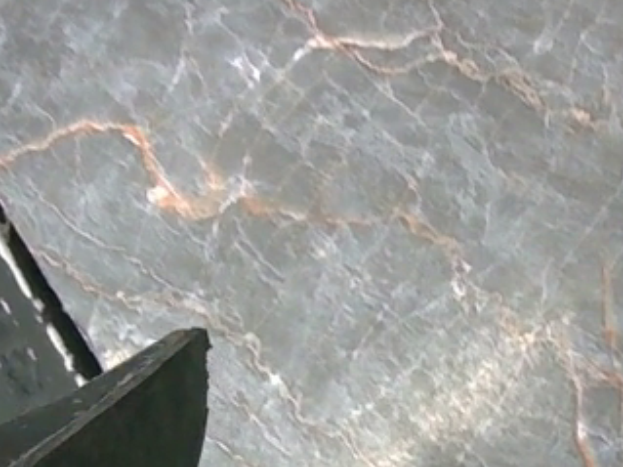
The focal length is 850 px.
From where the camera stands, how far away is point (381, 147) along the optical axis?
23.3 cm

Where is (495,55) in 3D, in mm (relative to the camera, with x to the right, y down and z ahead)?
(51, -49, 227)

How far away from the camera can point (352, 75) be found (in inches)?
9.68

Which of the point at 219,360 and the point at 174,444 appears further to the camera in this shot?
the point at 219,360

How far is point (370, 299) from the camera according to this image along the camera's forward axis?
0.716 feet

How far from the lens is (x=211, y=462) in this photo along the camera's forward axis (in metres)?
0.22

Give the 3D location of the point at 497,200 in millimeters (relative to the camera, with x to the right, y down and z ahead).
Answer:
(48, -8, 212)

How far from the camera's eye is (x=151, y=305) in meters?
0.25

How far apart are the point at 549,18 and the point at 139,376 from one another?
157mm

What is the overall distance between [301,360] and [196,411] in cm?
7.9

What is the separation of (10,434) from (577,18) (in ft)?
0.58

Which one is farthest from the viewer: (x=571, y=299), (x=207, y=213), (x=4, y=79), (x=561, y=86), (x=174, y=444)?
(x=4, y=79)

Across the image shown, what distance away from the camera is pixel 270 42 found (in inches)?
10.38

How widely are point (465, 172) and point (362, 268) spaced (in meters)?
0.04

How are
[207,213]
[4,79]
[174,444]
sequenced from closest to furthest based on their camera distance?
[174,444] → [207,213] → [4,79]

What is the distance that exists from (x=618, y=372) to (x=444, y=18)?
0.369 feet

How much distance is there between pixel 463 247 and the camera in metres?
0.21

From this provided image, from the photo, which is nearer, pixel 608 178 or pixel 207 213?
pixel 608 178

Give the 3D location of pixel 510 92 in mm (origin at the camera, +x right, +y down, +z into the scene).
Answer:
(54, -38, 221)

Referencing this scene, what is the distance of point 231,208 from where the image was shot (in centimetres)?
24.8

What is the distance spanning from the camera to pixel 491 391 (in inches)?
7.70

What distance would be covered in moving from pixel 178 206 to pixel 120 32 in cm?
7.4

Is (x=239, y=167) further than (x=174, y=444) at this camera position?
Yes
